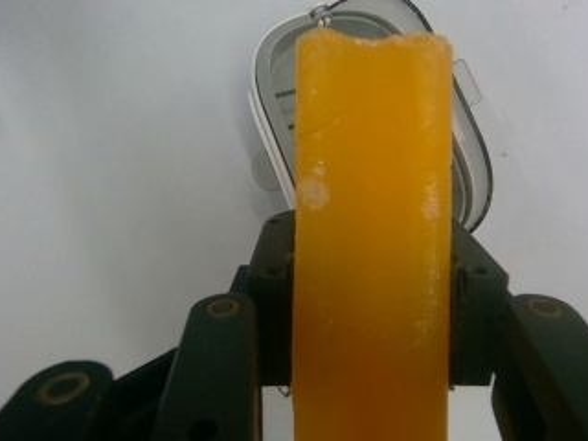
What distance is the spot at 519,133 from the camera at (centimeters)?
22.0 cm
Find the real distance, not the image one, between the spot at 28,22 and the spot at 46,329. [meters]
0.176 m
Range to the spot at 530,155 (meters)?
0.218 m
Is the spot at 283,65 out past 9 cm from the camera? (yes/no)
yes
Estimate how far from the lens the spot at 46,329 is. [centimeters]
22.6 cm
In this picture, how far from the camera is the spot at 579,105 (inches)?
8.6 in
